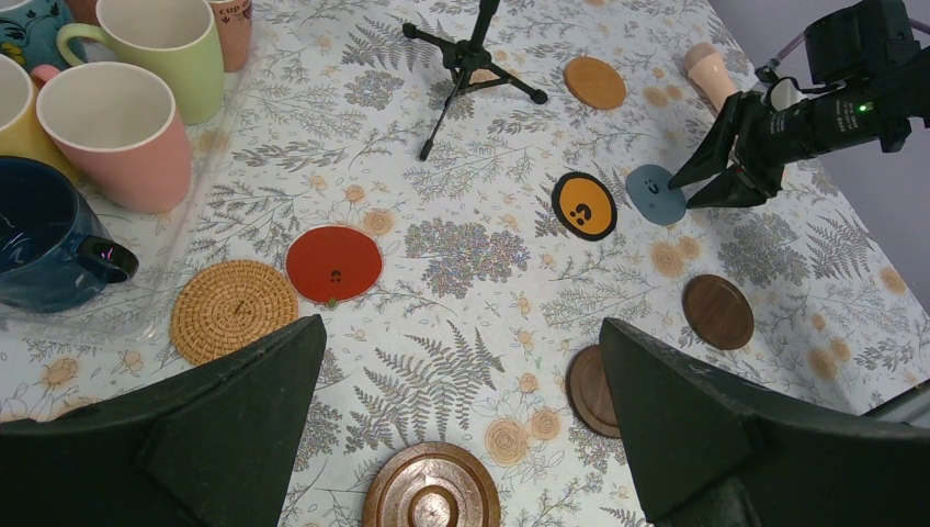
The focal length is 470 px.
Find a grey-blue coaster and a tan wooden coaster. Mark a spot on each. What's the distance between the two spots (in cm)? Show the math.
Grey-blue coaster: at (660, 202), depth ≈ 58.4 cm
Tan wooden coaster: at (431, 491), depth ≈ 37.5 cm
Gap across the image ≈ 37.4 cm
Depth gap = 58.4 - 37.5 = 20.9 cm
Total distance = √(gap across the image² + depth gap²) = √(37.4² + 20.9²) = 42.8 cm
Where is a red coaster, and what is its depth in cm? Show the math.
Pixel: (333, 262)
Opposite edges: (285, 265), (382, 265)
Apparent span = 382 - 285 = 97 px
Physical span ≈ 8.7 cm
Distance from the camera = focal length × physical span / apparent span = 470 × 8.7 / 97 = 42.2 cm
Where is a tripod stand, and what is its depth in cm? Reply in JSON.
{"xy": [466, 57], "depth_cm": 50.5}
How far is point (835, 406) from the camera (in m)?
0.527
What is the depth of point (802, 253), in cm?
61.7
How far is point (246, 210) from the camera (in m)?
0.437
